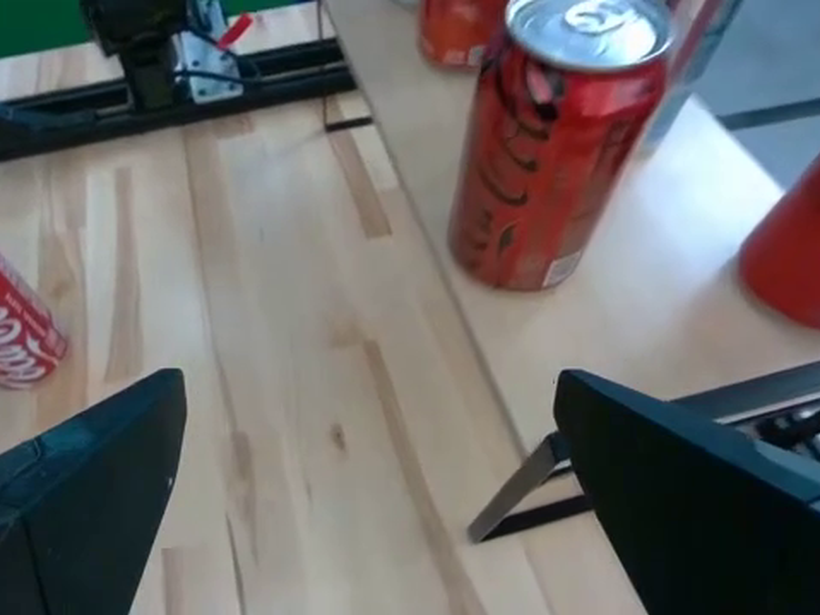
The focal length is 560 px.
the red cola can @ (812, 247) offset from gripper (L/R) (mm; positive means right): 185
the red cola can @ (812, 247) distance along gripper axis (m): 0.12
